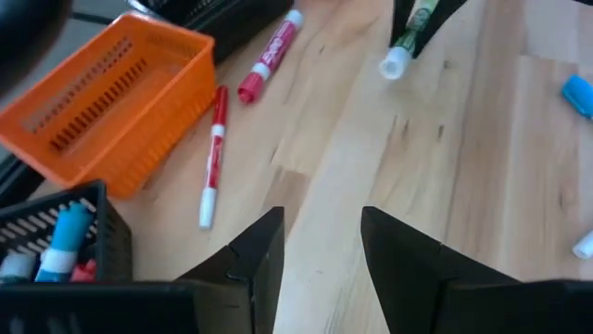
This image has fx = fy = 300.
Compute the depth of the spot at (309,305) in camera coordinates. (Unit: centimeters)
Approx. 18.8 centimeters
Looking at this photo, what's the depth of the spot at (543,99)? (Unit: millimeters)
Approx. 241 millimeters
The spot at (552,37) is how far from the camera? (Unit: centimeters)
Approx. 27.3 centimeters
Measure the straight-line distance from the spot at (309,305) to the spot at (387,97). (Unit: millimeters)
Approx. 180 millimeters
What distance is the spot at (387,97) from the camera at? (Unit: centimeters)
Approx. 26.2 centimeters
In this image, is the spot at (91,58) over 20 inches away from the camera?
No
